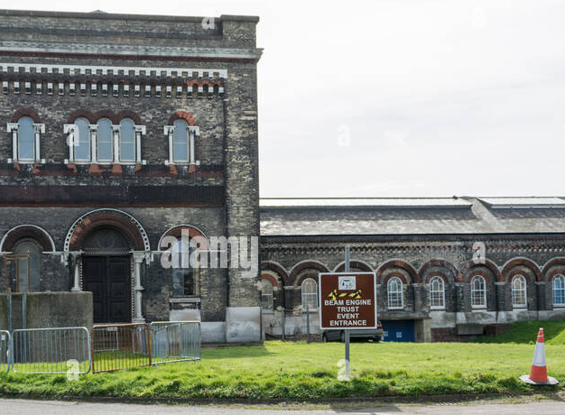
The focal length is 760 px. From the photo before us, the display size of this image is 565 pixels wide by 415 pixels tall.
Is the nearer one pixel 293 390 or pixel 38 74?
pixel 293 390

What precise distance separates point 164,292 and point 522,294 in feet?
62.6

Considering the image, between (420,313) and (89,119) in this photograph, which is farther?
(420,313)

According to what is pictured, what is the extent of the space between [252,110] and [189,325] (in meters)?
11.4

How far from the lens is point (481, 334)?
36.3 metres

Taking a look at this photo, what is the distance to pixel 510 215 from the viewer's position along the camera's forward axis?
130 feet

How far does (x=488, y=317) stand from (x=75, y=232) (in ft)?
66.3

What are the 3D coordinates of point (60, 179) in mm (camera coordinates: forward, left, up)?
(26139, 7708, 970)

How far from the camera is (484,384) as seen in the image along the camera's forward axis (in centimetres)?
1335

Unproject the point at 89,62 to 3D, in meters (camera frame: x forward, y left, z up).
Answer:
(26.85, 6.74, 5.03)

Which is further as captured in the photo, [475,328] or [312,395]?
[475,328]

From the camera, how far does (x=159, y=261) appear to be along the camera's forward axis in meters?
26.5

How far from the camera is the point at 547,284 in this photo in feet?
123

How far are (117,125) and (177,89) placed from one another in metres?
2.51

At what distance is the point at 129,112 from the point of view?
88.8ft

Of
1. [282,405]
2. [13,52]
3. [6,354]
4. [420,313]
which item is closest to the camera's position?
[282,405]

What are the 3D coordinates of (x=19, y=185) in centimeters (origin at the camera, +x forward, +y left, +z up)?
(2577, 903, 78)

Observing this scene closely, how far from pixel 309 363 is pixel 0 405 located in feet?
23.0

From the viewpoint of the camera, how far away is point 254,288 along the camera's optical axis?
27.1 metres

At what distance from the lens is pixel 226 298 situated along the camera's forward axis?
2678cm

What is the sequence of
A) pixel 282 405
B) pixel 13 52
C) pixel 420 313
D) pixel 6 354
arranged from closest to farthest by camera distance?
1. pixel 282 405
2. pixel 6 354
3. pixel 13 52
4. pixel 420 313

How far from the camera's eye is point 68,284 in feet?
83.7

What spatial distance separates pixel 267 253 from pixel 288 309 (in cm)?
275
